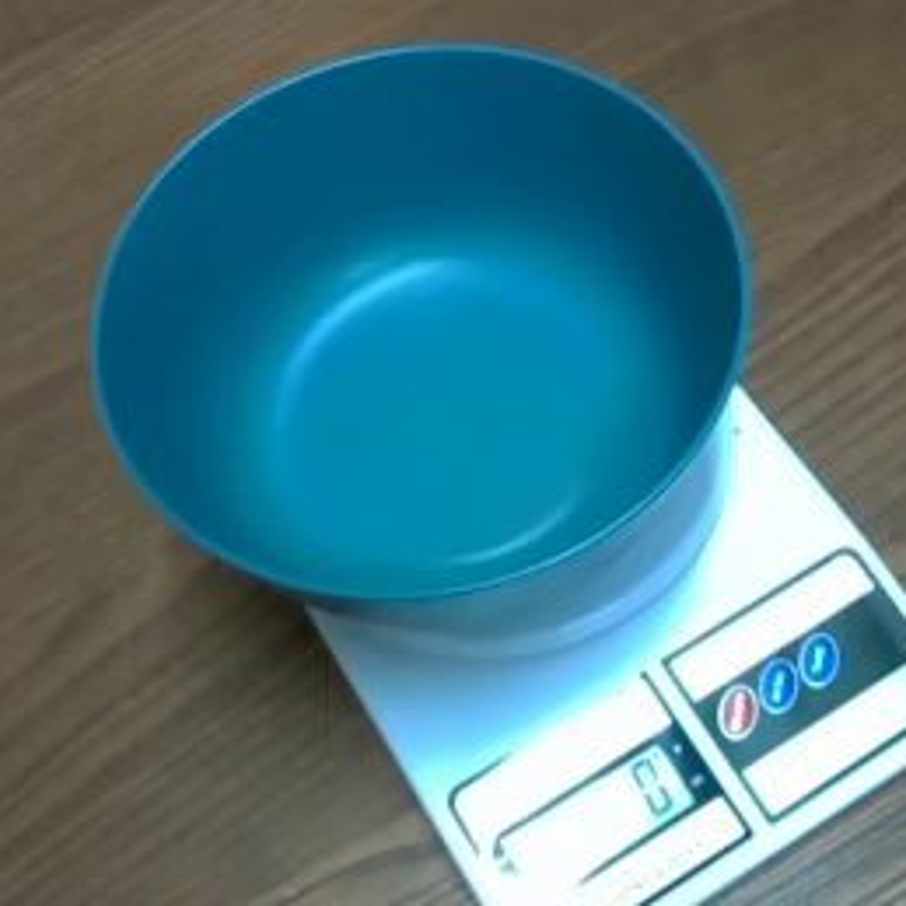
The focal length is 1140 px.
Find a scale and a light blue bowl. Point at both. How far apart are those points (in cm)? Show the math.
Scale: at (631, 757), depth ≈ 32.5 cm
Light blue bowl: at (421, 327), depth ≈ 35.6 cm
Difference across the image ≈ 14.5 cm
Depth difference = 35.6 − 32.5 = 3.1 cm
Straight-line distance = √(difference across the image² + depth difference²) = √(14.5² + 3.1²) = 14.8 cm
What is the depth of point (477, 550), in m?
0.334
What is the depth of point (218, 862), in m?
0.340
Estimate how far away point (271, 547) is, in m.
0.318
